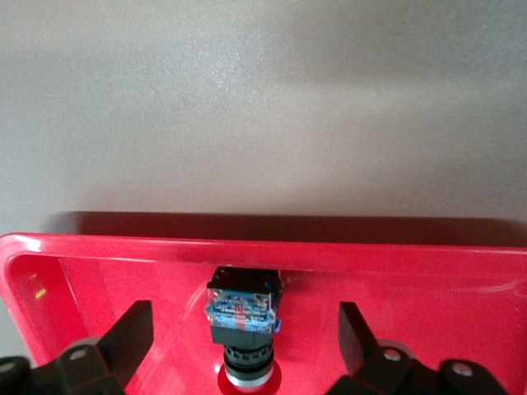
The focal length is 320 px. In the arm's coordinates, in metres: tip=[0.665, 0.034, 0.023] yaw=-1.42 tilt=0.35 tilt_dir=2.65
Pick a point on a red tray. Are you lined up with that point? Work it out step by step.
Red tray: pixel (453, 302)
Going straight down, the gripper lands at: (246, 321)
Offset right in the image: about 0.104 m
Offset up in the image: about 0.007 m
Image right, in the arm's axes = (cos(yaw), sin(yaw)) = (cos(-1.42), sin(-1.42)) = (0.150, -0.989)
Image up, in the arm's axes = (-sin(yaw), cos(yaw)) = (0.989, 0.150)
Move = offset right * image right + offset up * image up = 0.104 * (0.150, -0.989) + 0.007 * (0.989, 0.150) = (0.023, -0.102) m
Goal = tip + move = (0.665, 0.034) + (0.023, -0.102) = (0.688, -0.068) m
Distance to move = sqrt(0.023^2 + (-0.102)^2) = 0.105 m
Lined up (within 0.02 m)? 0.105 >= 0.02, so no
